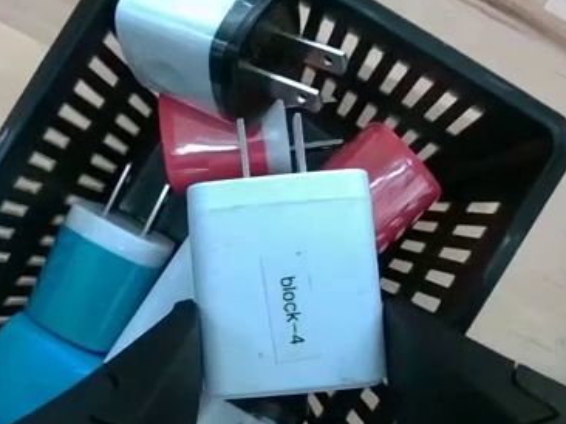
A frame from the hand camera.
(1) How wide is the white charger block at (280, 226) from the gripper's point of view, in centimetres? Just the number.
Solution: 3.9
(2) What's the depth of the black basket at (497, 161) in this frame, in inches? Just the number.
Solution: 5.0
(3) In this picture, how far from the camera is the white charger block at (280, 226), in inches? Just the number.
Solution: 4.3
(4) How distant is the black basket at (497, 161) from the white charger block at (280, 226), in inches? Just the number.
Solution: 2.4
